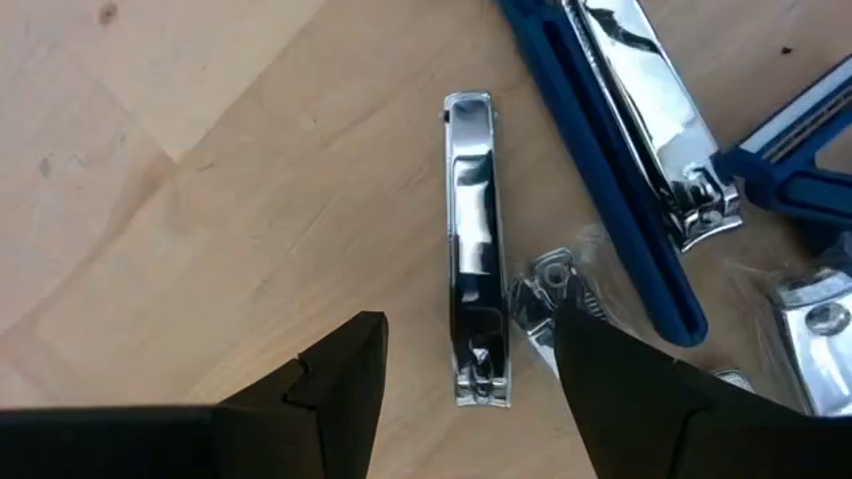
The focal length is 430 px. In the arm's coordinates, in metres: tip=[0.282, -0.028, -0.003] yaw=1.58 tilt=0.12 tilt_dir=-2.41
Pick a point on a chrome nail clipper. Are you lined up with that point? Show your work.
Chrome nail clipper: at (474, 240)
Going straight down, the gripper lands at: (469, 318)
Offset right in the picture ≈ 0.001 m
Offset up in the picture ≈ 0.021 m
Picture right, in the arm's axes = (cos(yaw), sin(yaw)) = (cos(1.58), sin(1.58)) = (-0.009, 1.000)
Picture up, in the arm's axes = (-sin(yaw), cos(yaw)) = (-1.000, -0.009)
Move = offset right · picture right + offset up · picture up = 0.001 · (-0.009, 1.000) + 0.021 · (-1.000, -0.009) = (-0.021, 0.001) m
New position = tip + move = (0.282, -0.028) + (-0.021, 0.001) = (0.261, -0.027) m
Length of the move = √((-0.021)² + 0.001²) = 0.021 m
Lined up (within 0.02 m)? 0.021 ≥ 0.02, so no
